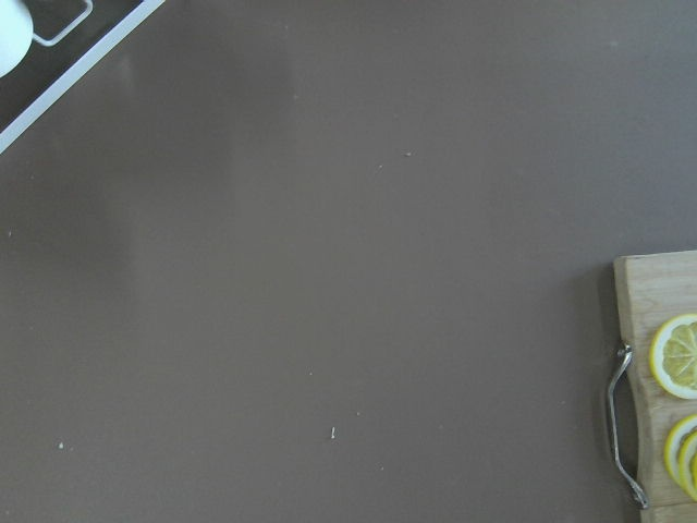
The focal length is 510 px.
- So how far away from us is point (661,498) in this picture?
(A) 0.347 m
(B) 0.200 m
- A
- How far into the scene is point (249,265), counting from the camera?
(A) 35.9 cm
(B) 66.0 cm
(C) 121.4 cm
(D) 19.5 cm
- A
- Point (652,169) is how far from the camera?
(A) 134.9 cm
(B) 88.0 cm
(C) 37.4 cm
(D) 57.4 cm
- C
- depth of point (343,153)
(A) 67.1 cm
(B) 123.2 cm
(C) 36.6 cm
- C
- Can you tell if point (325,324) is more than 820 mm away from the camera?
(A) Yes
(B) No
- B
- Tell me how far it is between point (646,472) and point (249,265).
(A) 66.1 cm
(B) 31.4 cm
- B
